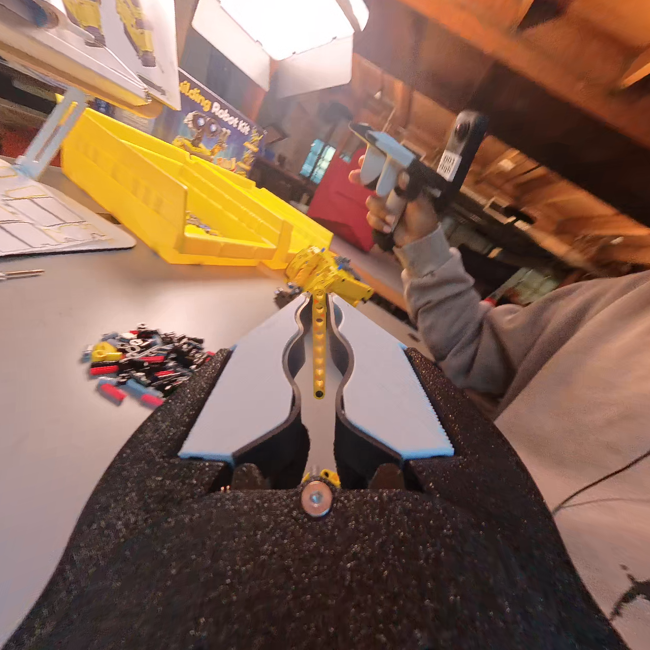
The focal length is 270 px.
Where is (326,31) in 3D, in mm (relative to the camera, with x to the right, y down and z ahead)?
(5, -555, 520)

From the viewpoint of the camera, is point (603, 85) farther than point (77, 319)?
Yes

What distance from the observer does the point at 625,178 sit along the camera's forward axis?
311.2 centimetres

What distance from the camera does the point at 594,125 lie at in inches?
118.30

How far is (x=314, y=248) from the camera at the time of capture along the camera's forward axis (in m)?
0.411

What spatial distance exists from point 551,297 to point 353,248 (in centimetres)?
74.5

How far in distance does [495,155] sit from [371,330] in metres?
6.415

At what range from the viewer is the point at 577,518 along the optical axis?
197mm

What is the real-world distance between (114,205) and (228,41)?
457 millimetres

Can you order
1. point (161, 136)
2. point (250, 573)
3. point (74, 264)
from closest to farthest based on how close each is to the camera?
point (250, 573), point (74, 264), point (161, 136)

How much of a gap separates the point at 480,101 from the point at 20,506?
461.0 centimetres

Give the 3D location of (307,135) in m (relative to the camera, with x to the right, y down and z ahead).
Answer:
(-0.274, -3.054, 4.426)

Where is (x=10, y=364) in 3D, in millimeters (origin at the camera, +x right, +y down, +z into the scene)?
(-192, 24, 167)

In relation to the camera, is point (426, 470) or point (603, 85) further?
point (603, 85)

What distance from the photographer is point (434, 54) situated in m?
3.227

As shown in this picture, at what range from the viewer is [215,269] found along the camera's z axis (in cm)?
42.7

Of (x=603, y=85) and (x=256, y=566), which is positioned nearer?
(x=256, y=566)

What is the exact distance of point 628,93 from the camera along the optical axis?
9.143 ft

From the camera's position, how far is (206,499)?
2.07 inches

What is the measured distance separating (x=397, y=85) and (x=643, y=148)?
3467 mm

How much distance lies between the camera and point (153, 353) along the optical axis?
22.1 cm

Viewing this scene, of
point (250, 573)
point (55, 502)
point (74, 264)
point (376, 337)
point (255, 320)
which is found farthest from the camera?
point (255, 320)

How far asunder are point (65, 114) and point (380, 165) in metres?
0.374
